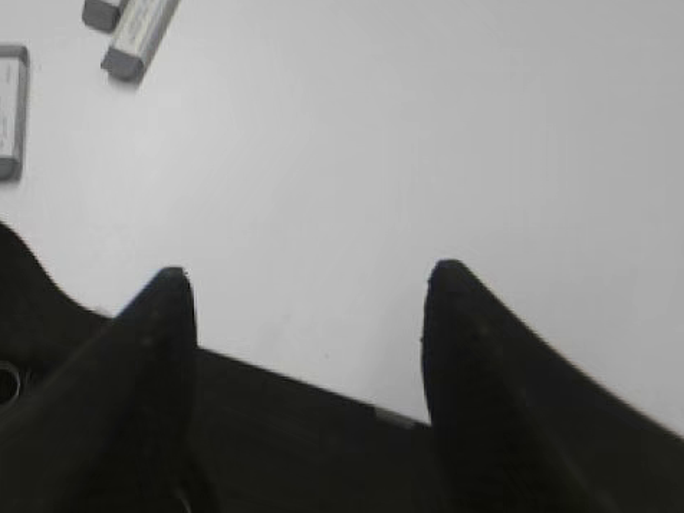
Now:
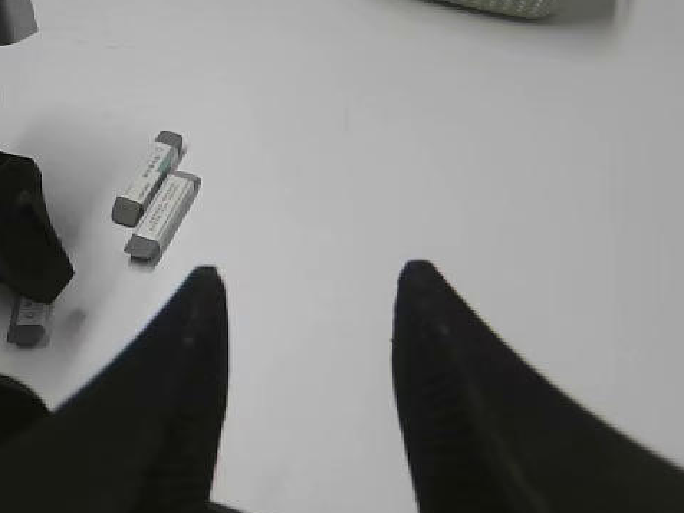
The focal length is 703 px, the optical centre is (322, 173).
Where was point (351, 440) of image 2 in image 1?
[362, 291]
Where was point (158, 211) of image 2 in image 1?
[138, 17]
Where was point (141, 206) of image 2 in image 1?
[117, 8]
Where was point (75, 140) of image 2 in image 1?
out of view
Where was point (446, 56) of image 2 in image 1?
out of view
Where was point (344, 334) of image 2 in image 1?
[358, 172]
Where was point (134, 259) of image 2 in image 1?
[113, 76]
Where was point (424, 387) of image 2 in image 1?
on the gripper
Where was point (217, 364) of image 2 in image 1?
on the gripper
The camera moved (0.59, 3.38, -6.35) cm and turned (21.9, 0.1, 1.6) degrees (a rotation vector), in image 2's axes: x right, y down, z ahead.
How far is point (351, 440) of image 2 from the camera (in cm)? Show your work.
Match in image 1: (362, 291)
Lens distortion: small
With the camera's turn undone = (362, 291) rotated by (-21.9, -0.1, -1.6) degrees = (375, 601)
Shift in y = 601 - 440 = 161 px
Pixels from centre = 601 - 173 = 428 px
Depth = (focal length × move down - pixels from centre × move ahead) / shift = (703 × 3.38 - 428 × (-6.35)) / 161 = (2376.14 - (-2717.8)) / 161 = 5093.94 / 161 = 31.6 cm
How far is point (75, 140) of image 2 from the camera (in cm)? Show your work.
Match in image 1: out of view, so can't triangulate
Depth by eye ≈ 40.9 cm
